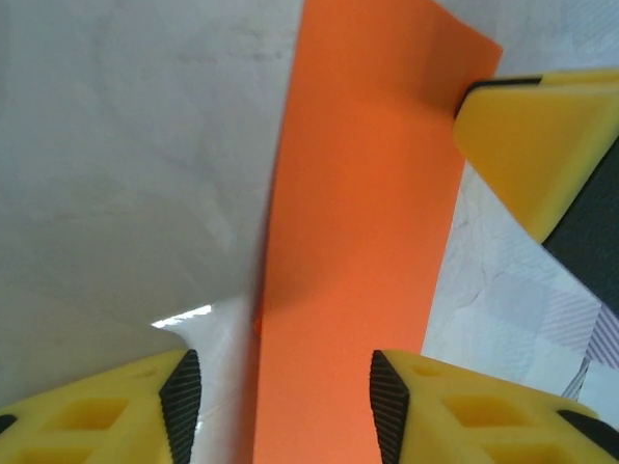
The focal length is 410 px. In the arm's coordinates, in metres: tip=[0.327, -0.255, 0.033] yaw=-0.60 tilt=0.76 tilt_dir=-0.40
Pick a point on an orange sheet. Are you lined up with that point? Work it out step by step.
Orange sheet: at (386, 63)
Going straight down, the gripper lands at: (245, 343)
Offset right in the picture ≈ 0.049 m
Offset up in the picture ≈ 0.067 m
Picture right, in the arm's axes = (cos(yaw), sin(yaw)) = (cos(-0.60), sin(-0.60)) = (0.825, -0.565)
Picture up, in the arm's axes = (-sin(yaw), cos(yaw)) = (0.565, 0.825)
Move = offset right × picture right + offset up × picture up = 0.049 × (0.825, -0.565) + 0.067 × (0.565, 0.825) = (0.078, 0.028) m
New position = tip + move = (0.327, -0.255) + (0.078, 0.028) = (0.405, -0.227) m
Length of the move = √(0.078² + 0.028²) = 0.083 m
Lined up (within 0.02 m)? 0.083 ≥ 0.02, so no
